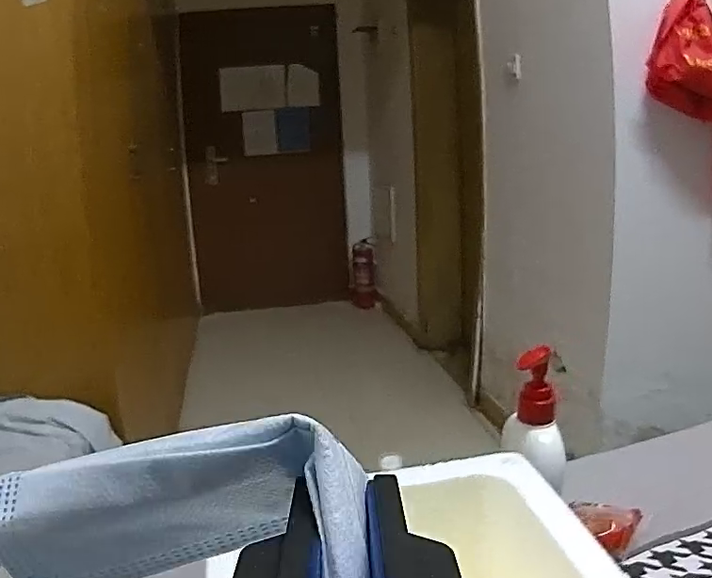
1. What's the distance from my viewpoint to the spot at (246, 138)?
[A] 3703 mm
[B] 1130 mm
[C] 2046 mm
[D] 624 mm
[A]
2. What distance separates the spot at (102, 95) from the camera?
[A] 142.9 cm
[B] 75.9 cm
[A]
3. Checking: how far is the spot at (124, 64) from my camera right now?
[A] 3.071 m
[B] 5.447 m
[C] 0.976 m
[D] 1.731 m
[D]
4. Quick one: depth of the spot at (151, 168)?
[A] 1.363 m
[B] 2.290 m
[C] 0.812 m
[B]
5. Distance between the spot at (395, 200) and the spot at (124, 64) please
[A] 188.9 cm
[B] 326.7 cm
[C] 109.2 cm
[A]
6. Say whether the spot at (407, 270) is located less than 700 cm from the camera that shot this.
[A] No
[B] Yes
[B]
